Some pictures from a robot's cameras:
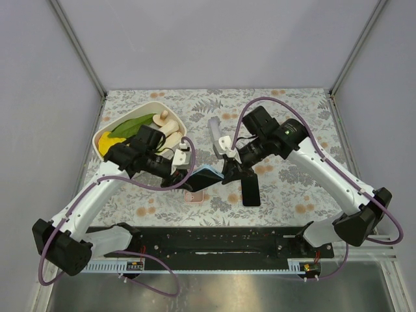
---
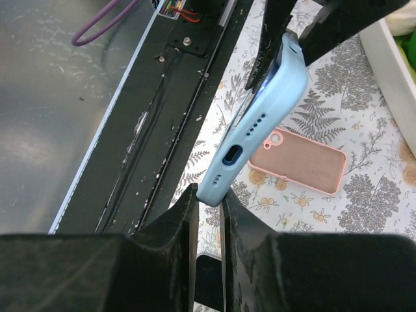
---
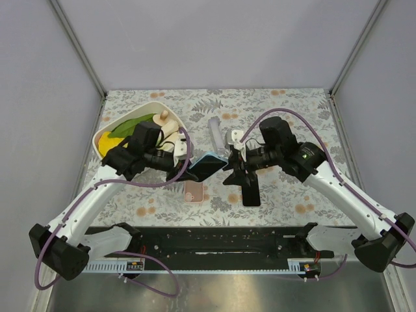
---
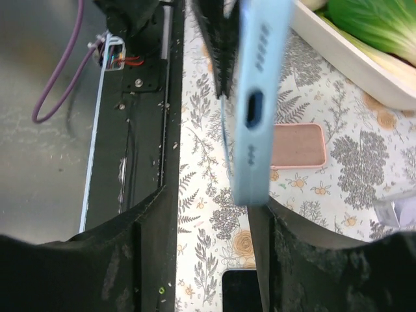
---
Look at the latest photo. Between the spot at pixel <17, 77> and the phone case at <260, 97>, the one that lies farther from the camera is the spot at pixel <17, 77>.
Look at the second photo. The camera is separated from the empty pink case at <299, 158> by 41.1 centimeters.
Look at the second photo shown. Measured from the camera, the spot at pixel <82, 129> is 42.8 centimeters away.
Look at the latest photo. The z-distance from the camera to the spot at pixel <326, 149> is 41.7 centimeters.
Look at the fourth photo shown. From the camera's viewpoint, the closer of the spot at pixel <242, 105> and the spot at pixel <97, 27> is the spot at pixel <242, 105>.
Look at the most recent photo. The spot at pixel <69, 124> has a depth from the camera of 46.8 centimeters.
